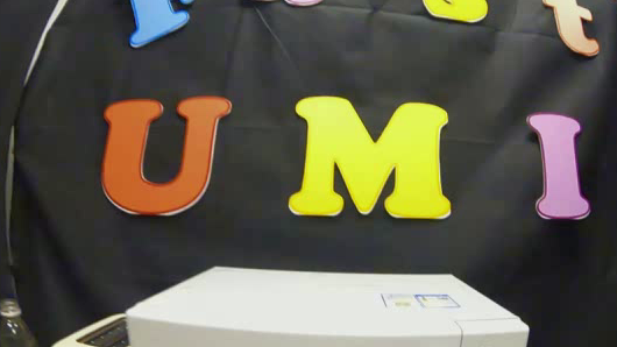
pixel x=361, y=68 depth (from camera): 79.9 cm
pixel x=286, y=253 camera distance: 73.4 cm
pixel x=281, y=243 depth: 73.6 cm
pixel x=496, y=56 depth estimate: 80.3 cm
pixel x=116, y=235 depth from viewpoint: 71.0 cm
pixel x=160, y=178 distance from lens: 74.8 cm
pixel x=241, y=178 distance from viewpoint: 75.5 cm
